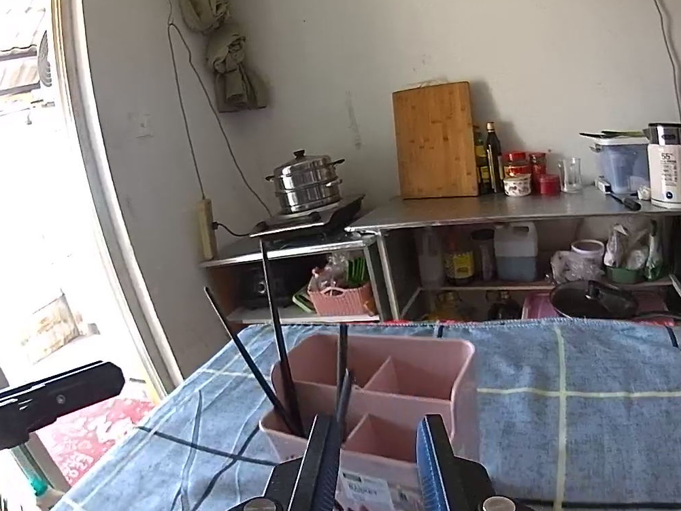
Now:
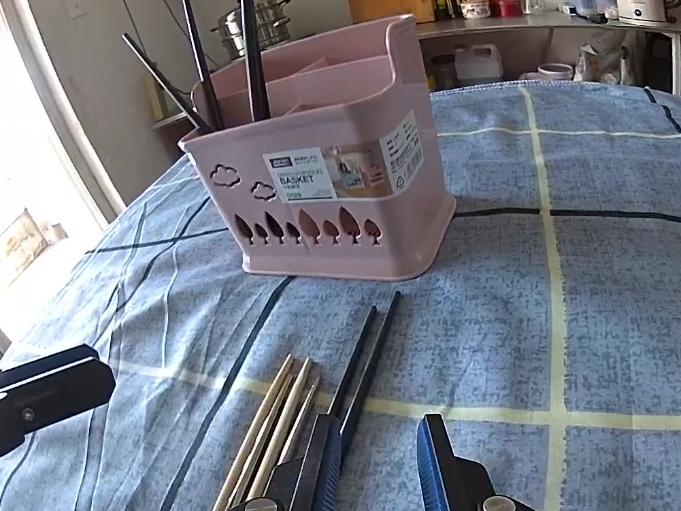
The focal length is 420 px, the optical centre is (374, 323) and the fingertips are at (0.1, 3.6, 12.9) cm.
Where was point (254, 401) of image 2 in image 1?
out of view
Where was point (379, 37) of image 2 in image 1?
[443, 353]
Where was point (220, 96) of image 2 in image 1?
[296, 380]
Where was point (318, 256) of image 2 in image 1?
out of view
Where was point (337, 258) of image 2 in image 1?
out of view
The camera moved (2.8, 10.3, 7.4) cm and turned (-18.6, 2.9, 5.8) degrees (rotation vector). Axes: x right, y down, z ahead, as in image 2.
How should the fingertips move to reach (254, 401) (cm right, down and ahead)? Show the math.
Same point in image 1: out of view, so can't triangulate
Depth by eye ≈ 20.6 cm
Right of the camera ≈ -6.2 cm
Down from the camera ≈ 4.0 cm
From the fingertips = (right, down, depth) - fingertips = (-6.2, 4.0, 20.6) - (0.1, 3.6, 12.9) = (-6.3, 0.4, 7.7) cm
If I closed now, would that point be between the fingertips? no
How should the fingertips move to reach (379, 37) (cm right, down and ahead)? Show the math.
Same point in image 1: (443, 353)
Lens distortion: too large to triangulate
Depth by eye ≈ 22.1 cm
Right of the camera ≈ 0.3 cm
Down from the camera ≈ -18.2 cm
From the fingertips = (right, down, depth) - fingertips = (0.3, -18.2, 22.1) - (0.1, 3.6, 12.9) = (0.2, -21.8, 9.2) cm
If I closed now, would that point be between the fingertips? no
